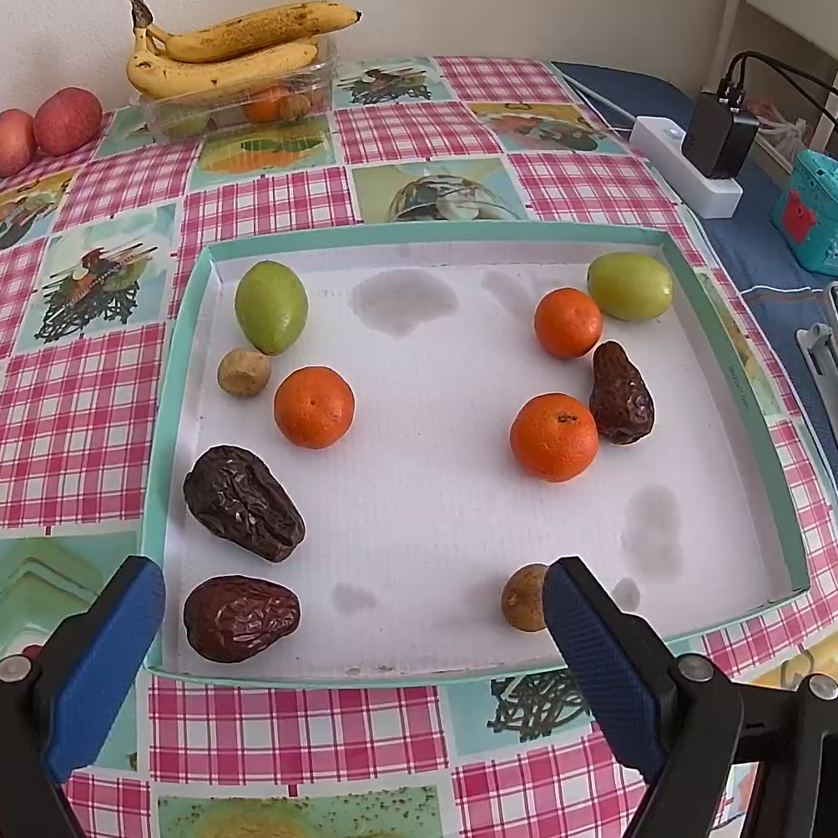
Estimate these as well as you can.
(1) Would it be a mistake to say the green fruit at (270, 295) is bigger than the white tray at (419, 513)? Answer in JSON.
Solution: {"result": "yes"}
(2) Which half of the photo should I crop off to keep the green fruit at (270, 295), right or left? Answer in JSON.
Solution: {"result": "right"}
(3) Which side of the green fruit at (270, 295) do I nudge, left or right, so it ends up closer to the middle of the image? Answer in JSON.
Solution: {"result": "left"}
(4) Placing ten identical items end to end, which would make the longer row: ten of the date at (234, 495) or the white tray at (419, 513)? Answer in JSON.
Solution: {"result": "the white tray"}
